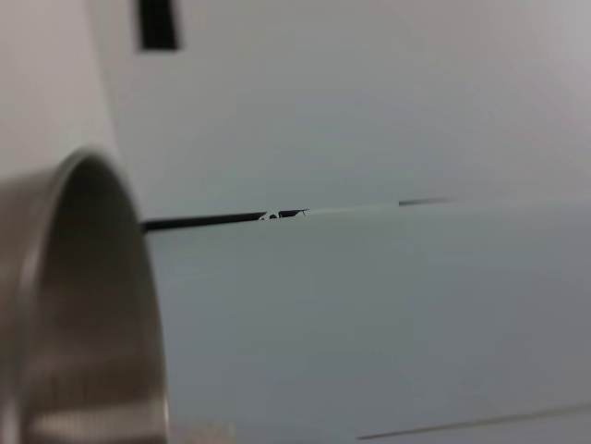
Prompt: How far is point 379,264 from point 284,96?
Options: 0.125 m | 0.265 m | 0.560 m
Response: 0.265 m

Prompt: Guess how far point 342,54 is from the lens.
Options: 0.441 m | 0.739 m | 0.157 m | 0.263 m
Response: 0.739 m

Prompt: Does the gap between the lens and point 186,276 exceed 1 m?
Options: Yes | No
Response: No

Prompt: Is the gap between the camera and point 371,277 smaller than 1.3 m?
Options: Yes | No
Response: Yes

